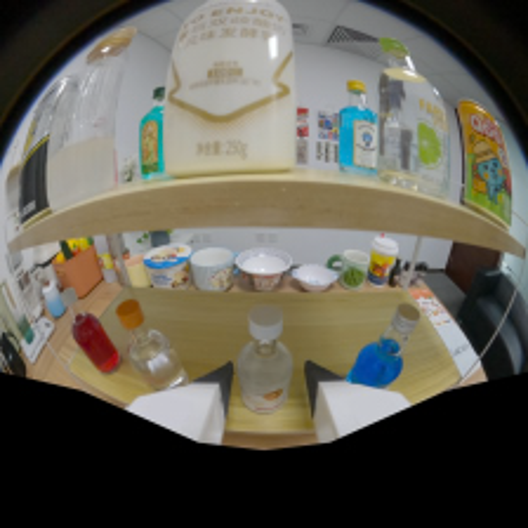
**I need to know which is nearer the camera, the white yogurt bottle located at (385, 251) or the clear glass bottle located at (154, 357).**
the clear glass bottle

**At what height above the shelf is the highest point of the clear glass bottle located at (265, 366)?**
about 97 mm

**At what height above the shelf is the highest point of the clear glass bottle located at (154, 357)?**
about 97 mm

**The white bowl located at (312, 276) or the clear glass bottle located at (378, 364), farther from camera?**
the white bowl

